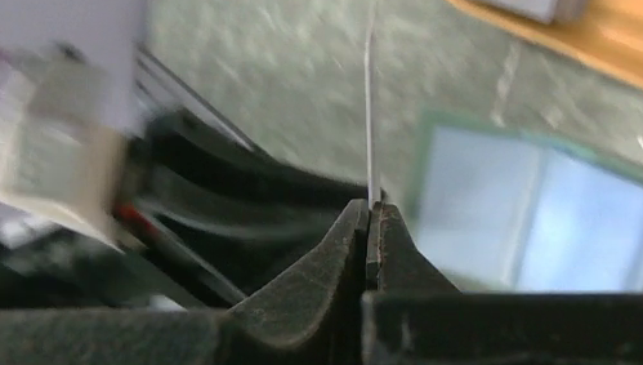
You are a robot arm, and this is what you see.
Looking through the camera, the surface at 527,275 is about 318 mm away.
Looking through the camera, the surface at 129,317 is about 36 mm away.
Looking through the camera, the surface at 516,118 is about 307 mm away.
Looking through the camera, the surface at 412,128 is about 375 mm away.
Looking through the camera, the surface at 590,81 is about 267 mm away.
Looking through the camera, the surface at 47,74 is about 216 mm away.
